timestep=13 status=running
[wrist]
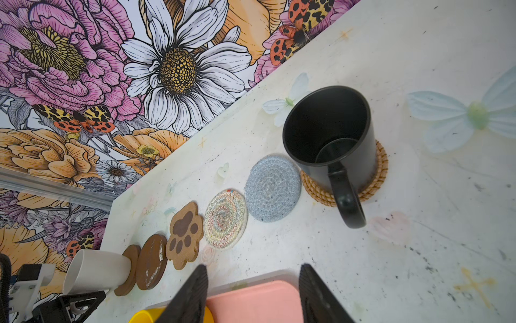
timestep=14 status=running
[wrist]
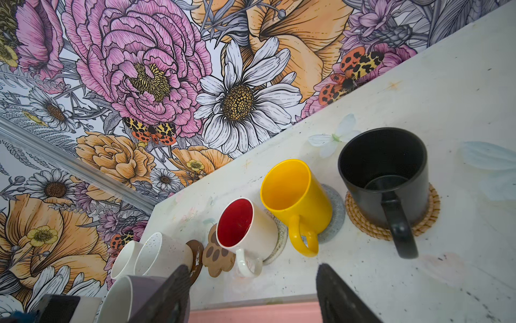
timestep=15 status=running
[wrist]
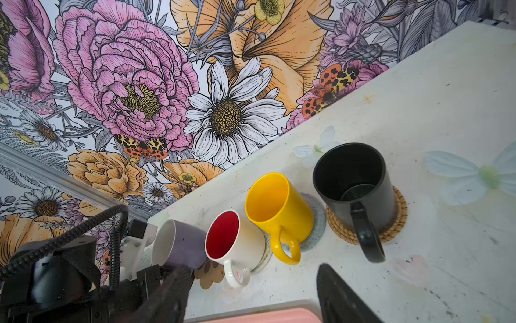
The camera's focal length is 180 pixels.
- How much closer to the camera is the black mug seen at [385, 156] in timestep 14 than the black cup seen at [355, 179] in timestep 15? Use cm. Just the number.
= 4.1
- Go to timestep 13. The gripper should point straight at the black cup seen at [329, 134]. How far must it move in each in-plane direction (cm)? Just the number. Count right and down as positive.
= 10.4, -2.1
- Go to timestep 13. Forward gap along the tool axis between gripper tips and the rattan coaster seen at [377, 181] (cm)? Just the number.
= 12.3
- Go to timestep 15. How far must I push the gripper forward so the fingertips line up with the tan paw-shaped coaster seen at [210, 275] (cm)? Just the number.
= 19.7
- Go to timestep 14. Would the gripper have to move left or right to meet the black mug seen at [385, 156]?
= right
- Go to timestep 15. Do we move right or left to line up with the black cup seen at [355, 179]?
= right
